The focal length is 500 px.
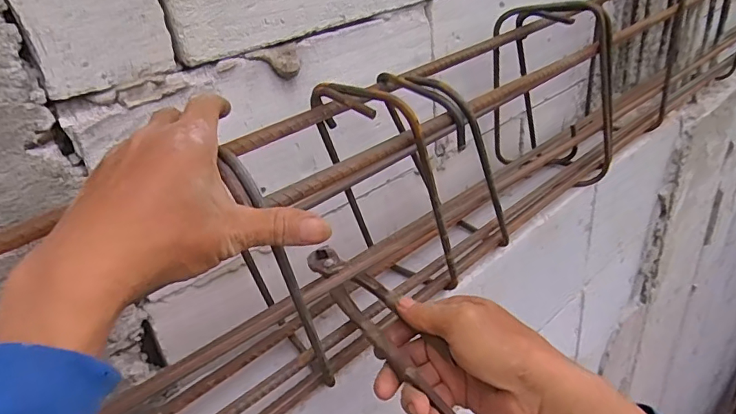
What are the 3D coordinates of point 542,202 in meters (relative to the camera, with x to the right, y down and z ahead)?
(0.223, -0.006, 0.633)

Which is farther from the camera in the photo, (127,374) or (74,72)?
(127,374)

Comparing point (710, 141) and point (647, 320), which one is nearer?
point (710, 141)

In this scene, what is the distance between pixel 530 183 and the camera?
70.9 cm

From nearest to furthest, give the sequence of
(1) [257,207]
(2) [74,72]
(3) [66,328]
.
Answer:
1. (3) [66,328]
2. (1) [257,207]
3. (2) [74,72]

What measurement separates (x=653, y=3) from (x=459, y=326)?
0.81m

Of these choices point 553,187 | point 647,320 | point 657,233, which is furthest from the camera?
point 647,320

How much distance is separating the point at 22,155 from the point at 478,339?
1.127 ft

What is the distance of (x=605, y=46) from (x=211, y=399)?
21.74 inches

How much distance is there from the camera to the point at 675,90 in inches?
32.47

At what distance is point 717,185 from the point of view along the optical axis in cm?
109.3

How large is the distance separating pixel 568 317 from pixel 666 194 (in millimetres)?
304

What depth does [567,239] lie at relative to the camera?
687 mm

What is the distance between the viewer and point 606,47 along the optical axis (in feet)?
1.82

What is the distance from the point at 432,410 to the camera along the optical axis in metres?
0.33

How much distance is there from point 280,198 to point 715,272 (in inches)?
66.32

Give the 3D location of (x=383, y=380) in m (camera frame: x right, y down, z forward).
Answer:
(0.012, 0.126, 0.360)

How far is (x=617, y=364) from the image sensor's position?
106.6 cm

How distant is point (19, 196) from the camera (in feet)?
1.18

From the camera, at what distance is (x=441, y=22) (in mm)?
575

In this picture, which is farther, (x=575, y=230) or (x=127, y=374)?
(x=575, y=230)

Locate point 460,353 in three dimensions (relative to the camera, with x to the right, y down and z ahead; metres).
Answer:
(0.062, 0.098, 0.333)

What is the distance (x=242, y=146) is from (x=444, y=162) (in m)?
0.36
